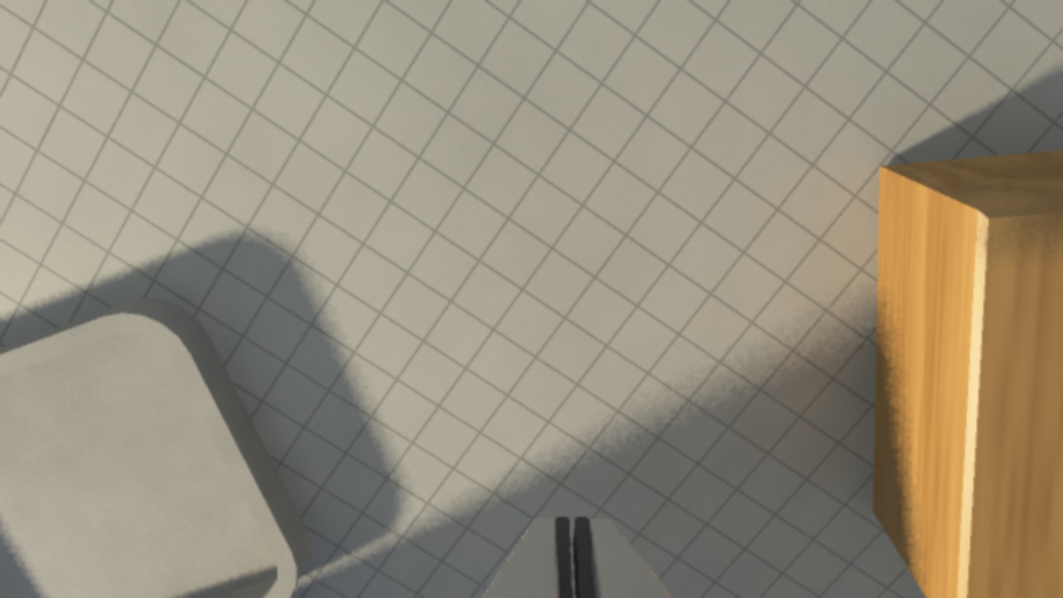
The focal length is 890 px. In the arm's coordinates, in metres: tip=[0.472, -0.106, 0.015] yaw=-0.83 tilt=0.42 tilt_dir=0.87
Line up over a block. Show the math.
Block: pixel (972, 374)
Going straight down, the gripper lands at: (570, 348)
Error right in the picture: about 0.073 m
Error up in the picture: about 0.017 m, after correcting for the viewing angle (in raw pixels, the point is below the landing spot)
Picture right, in the arm's axes = (cos(yaw), sin(yaw)) = (cos(-0.83), sin(-0.83)) = (0.675, -0.738)
Picture up, in the arm's axes = (-sin(yaw), cos(yaw)) = (0.738, 0.675)
Move = error right * picture right + error up * picture up = 0.073 * (0.675, -0.738) + 0.017 * (0.738, 0.675) = (0.062, -0.042) m
Goal = tip + move = (0.472, -0.106) + (0.062, -0.042) = (0.534, -0.148) m
Distance to move = sqrt(0.062^2 + (-0.042)^2) = 0.075 m
Lined up already (within 0.02 m)? 0.075 >= 0.02, so no
